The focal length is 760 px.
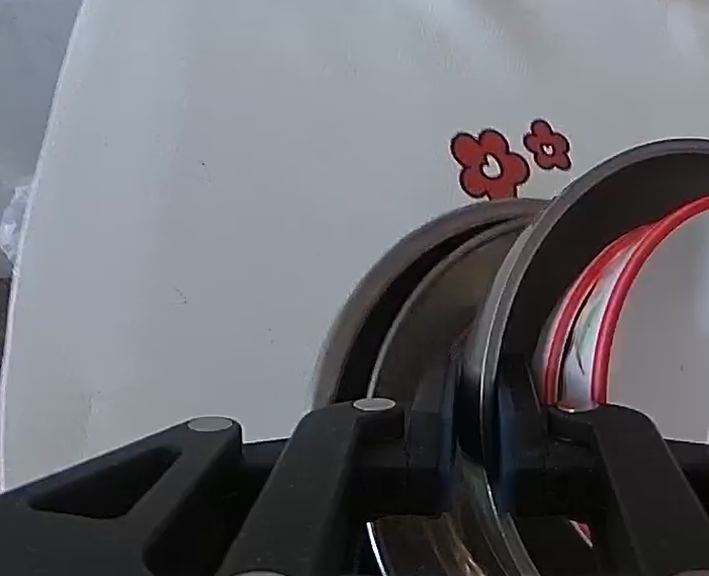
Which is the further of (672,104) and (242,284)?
(672,104)

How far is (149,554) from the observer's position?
0.070 meters

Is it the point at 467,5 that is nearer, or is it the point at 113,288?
the point at 113,288

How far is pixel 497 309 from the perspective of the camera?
0.140m

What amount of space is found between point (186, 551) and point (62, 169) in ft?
0.529

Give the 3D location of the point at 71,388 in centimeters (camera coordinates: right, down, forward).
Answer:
(-7.7, 2.8, 19.5)

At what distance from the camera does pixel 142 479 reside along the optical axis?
0.089 m

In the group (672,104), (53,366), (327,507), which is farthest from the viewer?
(672,104)

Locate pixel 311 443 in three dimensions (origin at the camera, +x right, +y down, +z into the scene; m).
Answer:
(-0.006, 0.020, 0.095)

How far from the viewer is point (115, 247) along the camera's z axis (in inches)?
8.29

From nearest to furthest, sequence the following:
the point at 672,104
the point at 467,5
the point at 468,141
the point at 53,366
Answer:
the point at 53,366 < the point at 468,141 < the point at 467,5 < the point at 672,104

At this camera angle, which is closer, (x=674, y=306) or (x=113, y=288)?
(x=674, y=306)

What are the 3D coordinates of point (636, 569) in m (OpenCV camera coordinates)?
(0.025, 0.027, 0.064)

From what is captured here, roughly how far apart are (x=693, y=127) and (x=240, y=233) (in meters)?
0.221

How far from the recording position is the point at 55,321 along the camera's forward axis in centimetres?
19.9

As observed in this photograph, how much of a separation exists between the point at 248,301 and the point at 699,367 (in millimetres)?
126

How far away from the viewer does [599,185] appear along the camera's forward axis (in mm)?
148

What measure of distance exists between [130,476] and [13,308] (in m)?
0.128

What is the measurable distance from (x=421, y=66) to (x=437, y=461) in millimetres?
198

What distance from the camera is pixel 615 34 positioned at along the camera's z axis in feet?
1.049

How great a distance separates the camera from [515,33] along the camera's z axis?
0.964 feet

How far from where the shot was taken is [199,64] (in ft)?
0.778

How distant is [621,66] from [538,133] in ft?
0.228
